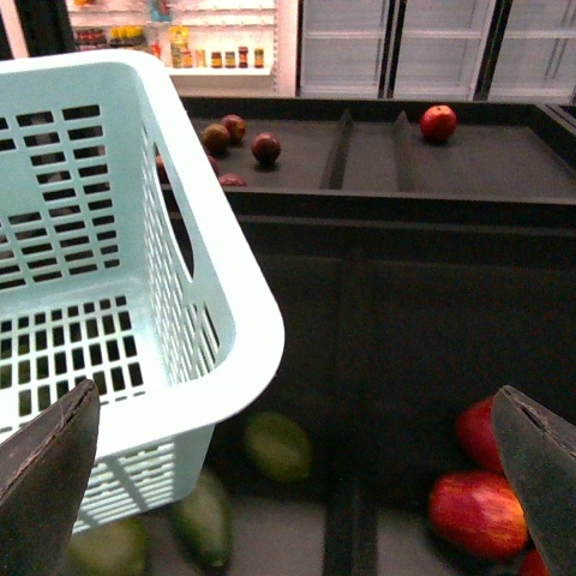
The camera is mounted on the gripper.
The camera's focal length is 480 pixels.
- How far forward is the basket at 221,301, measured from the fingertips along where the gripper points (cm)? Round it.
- 9 cm.
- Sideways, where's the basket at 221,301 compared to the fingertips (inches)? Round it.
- Left: 1 in.
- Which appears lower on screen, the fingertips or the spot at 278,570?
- The spot at 278,570.
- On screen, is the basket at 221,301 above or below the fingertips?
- Above.
